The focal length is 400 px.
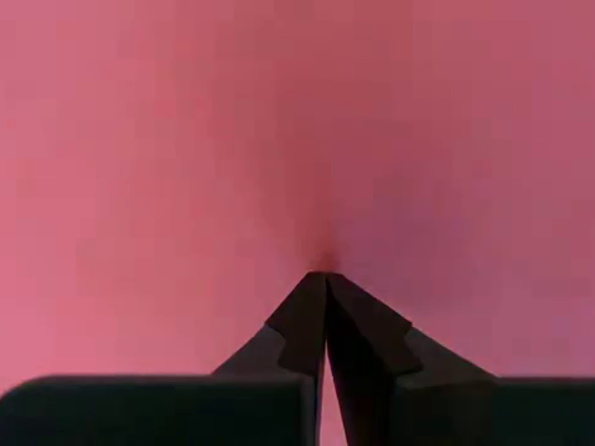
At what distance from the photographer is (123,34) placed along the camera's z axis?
94 millimetres

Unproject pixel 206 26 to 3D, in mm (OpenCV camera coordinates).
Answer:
(-21, -45, 91)

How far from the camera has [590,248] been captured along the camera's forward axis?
3.70 inches

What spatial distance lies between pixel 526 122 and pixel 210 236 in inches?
3.20

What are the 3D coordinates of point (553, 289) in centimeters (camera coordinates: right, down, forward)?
(6.3, 1.6, 9.9)

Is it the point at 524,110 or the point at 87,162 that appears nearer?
the point at 524,110

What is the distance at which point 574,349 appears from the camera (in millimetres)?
104

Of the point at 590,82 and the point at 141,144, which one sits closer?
the point at 590,82

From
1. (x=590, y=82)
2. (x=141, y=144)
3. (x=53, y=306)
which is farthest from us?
(x=53, y=306)

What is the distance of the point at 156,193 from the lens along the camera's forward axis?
0.356ft

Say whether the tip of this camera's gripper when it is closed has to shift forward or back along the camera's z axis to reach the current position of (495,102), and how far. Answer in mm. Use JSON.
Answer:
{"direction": "back", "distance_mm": 23}

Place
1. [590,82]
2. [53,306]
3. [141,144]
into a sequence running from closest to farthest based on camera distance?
[590,82] < [141,144] < [53,306]

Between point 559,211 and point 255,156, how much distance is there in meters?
0.072

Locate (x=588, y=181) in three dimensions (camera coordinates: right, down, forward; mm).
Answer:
(64, -9, 89)

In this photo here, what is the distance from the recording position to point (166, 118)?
0.100m

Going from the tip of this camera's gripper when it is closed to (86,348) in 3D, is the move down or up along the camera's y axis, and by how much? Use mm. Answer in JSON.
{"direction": "down", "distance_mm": 24}

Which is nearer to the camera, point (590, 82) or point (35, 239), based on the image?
point (590, 82)

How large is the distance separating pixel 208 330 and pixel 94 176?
5.5cm

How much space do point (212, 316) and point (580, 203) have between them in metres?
0.100

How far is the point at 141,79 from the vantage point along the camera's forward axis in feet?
0.321

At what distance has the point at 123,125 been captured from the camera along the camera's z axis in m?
0.103

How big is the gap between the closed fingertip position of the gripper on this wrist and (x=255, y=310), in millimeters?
23

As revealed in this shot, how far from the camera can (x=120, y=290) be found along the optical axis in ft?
0.403

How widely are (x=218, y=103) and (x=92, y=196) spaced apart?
0.155 feet

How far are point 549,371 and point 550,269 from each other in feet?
0.101

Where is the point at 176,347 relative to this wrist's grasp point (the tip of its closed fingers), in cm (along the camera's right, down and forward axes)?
(-4.8, 2.1, 1.8)

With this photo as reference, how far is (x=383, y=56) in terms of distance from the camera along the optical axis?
0.087 m
